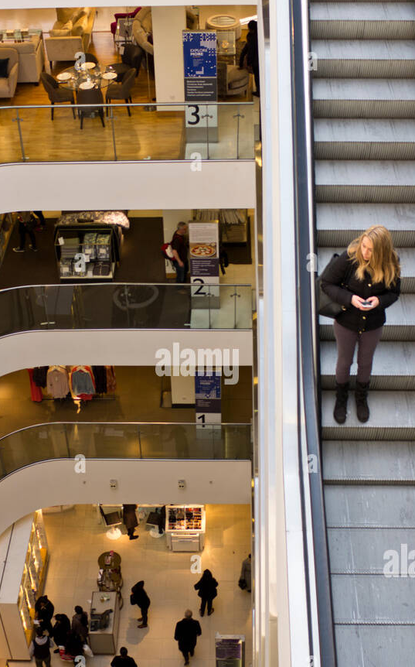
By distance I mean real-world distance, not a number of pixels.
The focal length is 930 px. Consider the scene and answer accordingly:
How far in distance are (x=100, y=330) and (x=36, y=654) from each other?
212 inches

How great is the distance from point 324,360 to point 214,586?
9.41m

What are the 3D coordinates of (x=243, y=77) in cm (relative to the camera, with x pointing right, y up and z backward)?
(50, 357, -1336)

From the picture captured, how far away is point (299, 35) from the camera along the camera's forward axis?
23.7ft

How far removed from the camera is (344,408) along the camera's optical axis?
632 cm

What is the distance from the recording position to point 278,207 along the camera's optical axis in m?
6.84

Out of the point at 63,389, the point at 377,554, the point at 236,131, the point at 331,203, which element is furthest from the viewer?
the point at 63,389

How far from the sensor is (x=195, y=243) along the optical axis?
1326cm

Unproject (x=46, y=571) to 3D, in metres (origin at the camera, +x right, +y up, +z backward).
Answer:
(-2.89, -4.26, -16.44)

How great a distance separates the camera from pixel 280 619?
5.72 m

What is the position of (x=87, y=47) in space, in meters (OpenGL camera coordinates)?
(-2.06, 4.89, -16.37)

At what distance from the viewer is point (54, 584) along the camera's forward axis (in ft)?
53.0

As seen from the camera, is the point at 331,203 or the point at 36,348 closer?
the point at 331,203

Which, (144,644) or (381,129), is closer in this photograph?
(381,129)

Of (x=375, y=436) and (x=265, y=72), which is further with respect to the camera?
(x=265, y=72)

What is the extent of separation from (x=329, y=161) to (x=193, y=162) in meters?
5.12

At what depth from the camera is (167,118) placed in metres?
12.6

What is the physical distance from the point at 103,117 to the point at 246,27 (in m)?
4.26

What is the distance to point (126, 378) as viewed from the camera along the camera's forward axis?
52.2ft

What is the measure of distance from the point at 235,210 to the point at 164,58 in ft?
8.36

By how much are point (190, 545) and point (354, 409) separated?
10816mm

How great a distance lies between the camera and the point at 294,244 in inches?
260

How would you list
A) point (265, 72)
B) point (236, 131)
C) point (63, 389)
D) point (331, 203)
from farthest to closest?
point (63, 389), point (236, 131), point (265, 72), point (331, 203)
